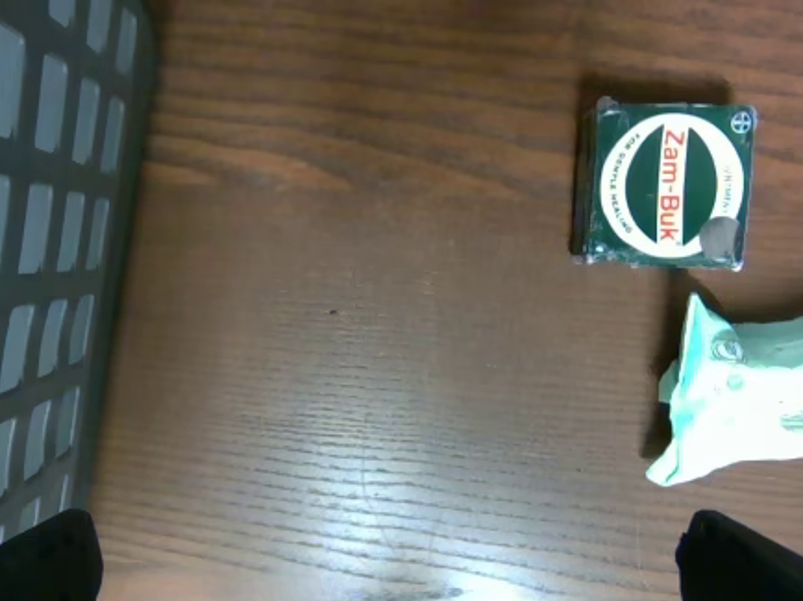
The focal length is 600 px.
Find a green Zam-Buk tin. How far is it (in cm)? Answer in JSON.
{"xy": [665, 163], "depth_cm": 23.1}
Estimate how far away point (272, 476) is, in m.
0.282
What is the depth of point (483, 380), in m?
0.270
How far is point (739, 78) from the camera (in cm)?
25.0
